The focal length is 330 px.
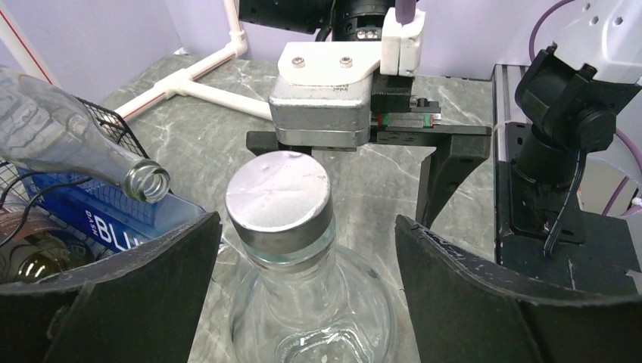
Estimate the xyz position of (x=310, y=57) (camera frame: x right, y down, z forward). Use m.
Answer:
(-0.004, -0.054, 0.140)

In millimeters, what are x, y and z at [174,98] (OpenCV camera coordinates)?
(-275, -161, 615)

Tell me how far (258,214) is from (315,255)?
2.4 centimetres

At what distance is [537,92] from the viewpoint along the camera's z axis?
32.2 centimetres

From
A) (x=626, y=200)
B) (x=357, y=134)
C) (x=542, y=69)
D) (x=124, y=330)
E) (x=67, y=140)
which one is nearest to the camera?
(x=124, y=330)

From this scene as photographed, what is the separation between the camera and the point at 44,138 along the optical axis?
0.272m

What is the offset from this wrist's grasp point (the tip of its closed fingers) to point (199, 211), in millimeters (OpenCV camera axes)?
(-110, 9, 165)

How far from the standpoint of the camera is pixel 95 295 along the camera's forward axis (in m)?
0.067

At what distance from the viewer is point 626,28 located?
0.255 m

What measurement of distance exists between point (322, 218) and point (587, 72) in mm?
309

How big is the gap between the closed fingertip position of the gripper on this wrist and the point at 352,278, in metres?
0.038

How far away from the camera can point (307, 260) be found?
10.6 cm

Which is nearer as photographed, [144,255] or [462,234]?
[144,255]

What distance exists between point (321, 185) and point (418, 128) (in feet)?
0.327

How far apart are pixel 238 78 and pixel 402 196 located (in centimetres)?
42.5

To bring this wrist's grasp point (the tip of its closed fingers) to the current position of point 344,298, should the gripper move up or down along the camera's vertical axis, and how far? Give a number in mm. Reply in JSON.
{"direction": "down", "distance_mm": 35}

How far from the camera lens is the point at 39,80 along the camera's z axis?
0.975 feet

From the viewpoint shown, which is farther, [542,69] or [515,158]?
[515,158]

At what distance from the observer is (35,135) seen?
275 millimetres

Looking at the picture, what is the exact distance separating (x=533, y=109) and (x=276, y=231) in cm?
34.0

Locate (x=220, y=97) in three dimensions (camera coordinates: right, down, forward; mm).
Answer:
(-171, -148, 562)

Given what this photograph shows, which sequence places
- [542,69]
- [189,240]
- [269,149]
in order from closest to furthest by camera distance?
[189,240] < [269,149] < [542,69]

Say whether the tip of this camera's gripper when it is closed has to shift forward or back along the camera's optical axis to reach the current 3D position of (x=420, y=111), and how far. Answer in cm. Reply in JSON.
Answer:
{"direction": "forward", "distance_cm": 3.3}

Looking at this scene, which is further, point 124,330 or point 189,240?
point 189,240

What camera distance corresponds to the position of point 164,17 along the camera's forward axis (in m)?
0.743

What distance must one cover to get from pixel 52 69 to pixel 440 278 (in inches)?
27.81

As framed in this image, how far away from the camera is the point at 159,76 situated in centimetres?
69.2
